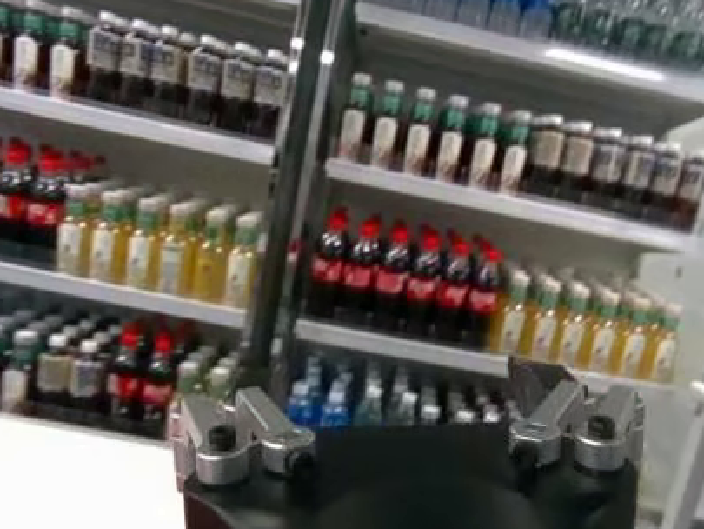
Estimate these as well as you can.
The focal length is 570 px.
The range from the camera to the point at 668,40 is 1188 millimetres.
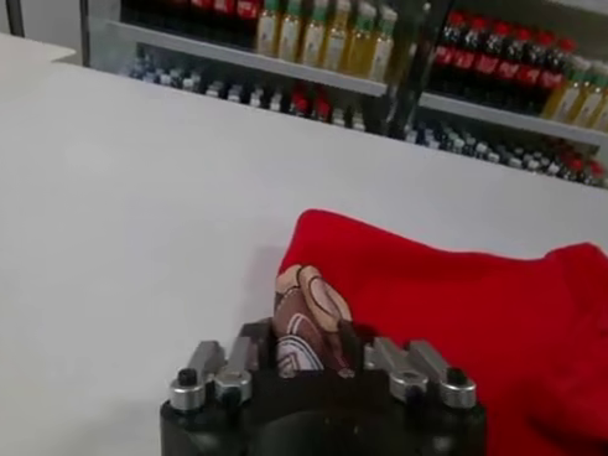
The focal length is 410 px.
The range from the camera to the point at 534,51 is 1257 millimetres.
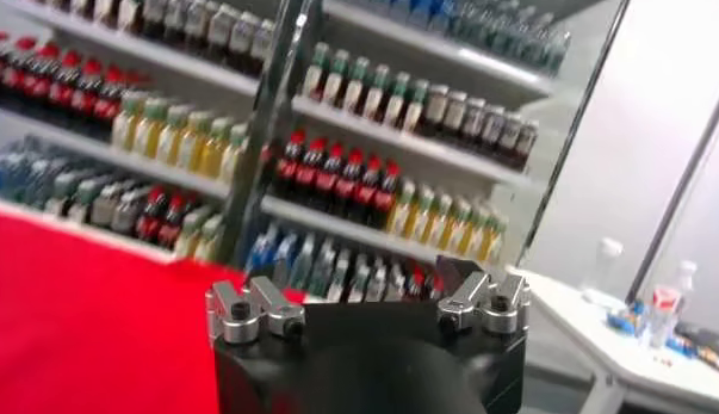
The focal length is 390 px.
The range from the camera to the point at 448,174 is 1451 millimetres.
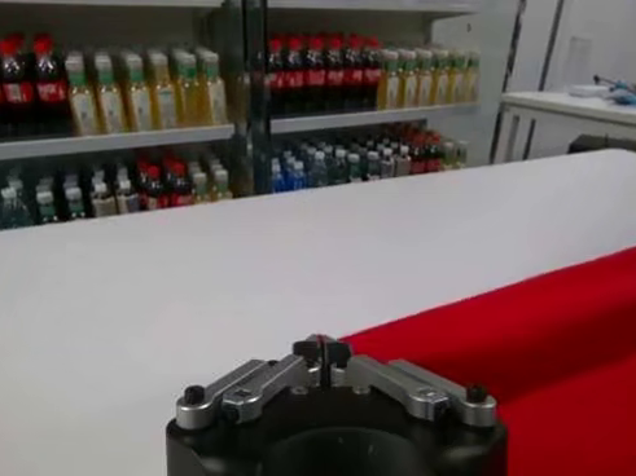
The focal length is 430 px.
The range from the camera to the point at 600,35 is 2683 millimetres.
